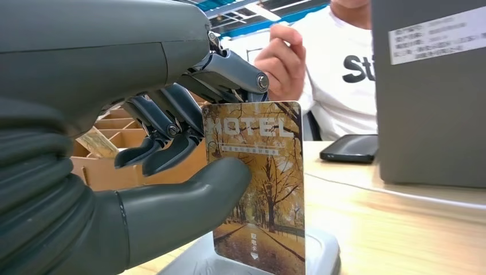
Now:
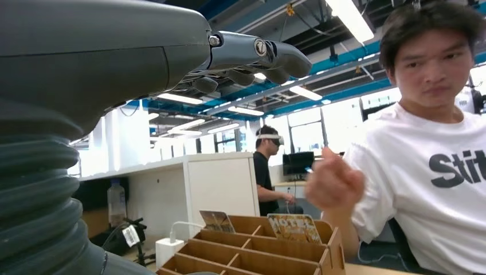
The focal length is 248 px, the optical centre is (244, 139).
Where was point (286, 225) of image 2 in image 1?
moved
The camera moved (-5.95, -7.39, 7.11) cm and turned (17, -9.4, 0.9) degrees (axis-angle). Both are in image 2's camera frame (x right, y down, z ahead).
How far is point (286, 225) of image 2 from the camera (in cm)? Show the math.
Match in image 1: it moved, so can't triangulate
Depth by eye ≈ 26.6 cm
